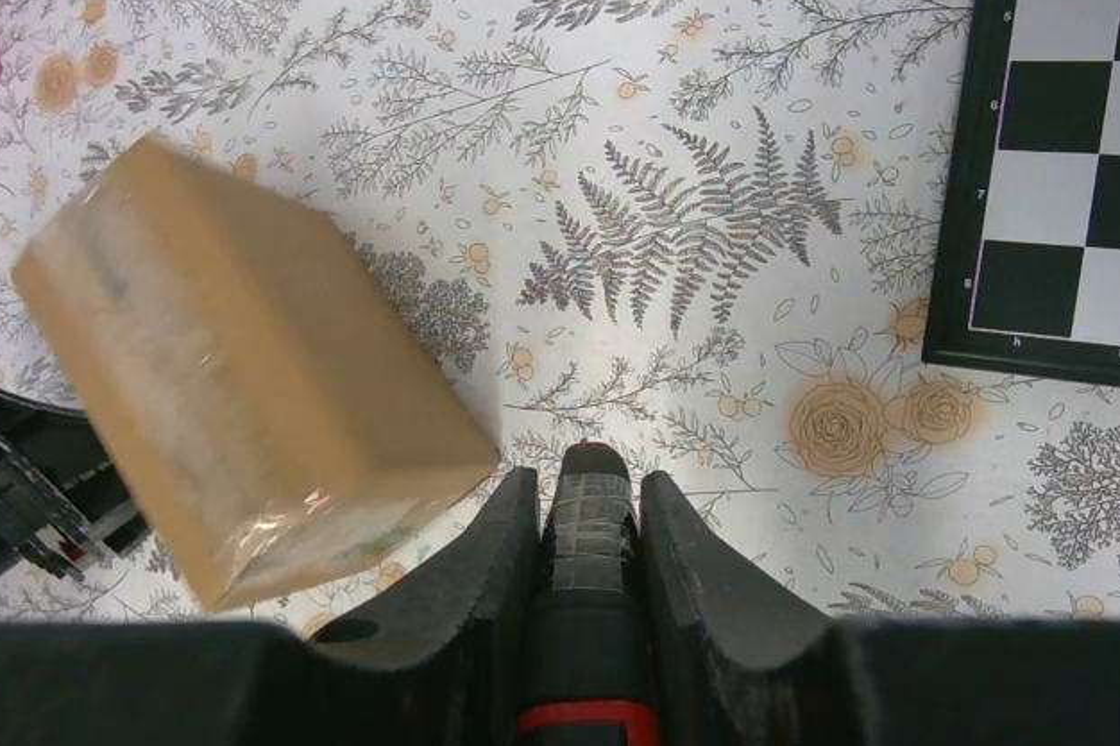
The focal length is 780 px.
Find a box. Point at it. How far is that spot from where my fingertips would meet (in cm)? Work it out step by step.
Where the fingertips would meet: pixel (591, 487), depth ~ 14.9 cm
Box: pixel (296, 440), depth ~ 28.7 cm
Forward = object depth - fingertip depth = 28.7 - 14.9 = 13.8 cm
Right of the fingertips ~ -11.1 cm
Down from the fingertips ~ 0.0 cm
Distance = sqrt(forward**2 + right**2 + down**2) = sqrt(13.8**2 + (-11.1)**2 + 0.0**2) = 17.7 cm
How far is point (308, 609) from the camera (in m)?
0.423
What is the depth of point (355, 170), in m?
0.423
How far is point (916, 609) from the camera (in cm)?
32.4
